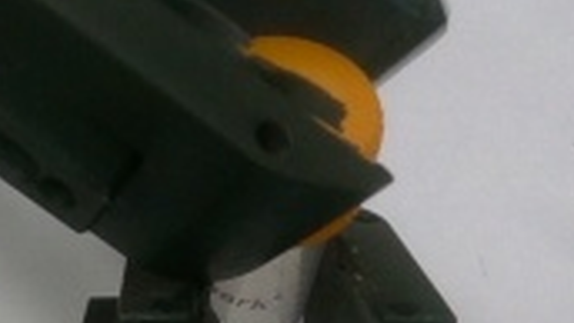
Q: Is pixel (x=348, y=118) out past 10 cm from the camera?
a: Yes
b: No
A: b: No
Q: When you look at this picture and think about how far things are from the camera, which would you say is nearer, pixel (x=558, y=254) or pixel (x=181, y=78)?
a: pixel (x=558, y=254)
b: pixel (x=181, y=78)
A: b: pixel (x=181, y=78)
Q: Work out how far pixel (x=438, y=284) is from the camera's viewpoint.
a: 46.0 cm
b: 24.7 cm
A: b: 24.7 cm
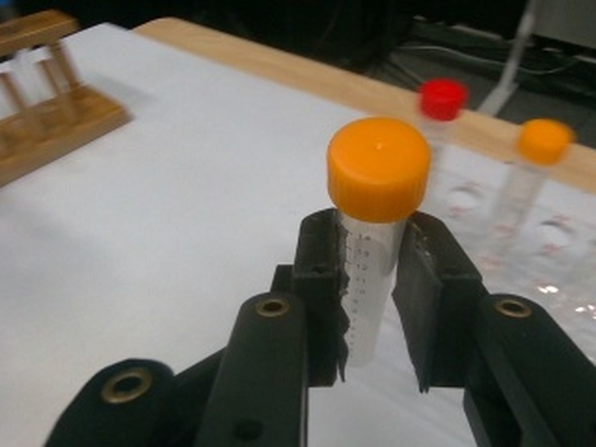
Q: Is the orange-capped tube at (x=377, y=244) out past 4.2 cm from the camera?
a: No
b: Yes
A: b: Yes
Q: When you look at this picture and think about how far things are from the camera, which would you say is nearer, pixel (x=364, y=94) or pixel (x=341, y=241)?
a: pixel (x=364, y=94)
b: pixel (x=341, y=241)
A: b: pixel (x=341, y=241)
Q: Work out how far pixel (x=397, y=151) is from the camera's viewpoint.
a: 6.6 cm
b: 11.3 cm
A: a: 6.6 cm
